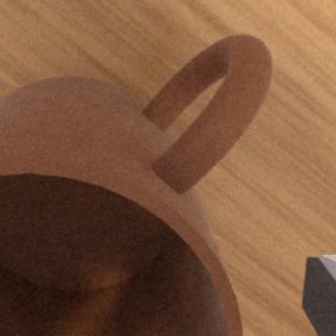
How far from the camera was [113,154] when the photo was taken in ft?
0.366

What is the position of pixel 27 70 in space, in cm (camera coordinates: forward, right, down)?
(18.3, -4.9, -3.4)

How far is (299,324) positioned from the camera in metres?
0.225

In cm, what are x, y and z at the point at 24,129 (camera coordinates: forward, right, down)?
(11.8, -3.2, -0.9)

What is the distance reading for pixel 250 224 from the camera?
0.686 ft

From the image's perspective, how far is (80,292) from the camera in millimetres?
207

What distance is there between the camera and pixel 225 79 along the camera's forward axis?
0.117 metres

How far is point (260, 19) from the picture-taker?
0.185 metres

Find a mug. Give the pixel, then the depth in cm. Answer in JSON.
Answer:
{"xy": [58, 256], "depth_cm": 20.3}

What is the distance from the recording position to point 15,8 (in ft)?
0.577

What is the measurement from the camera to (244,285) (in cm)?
21.8
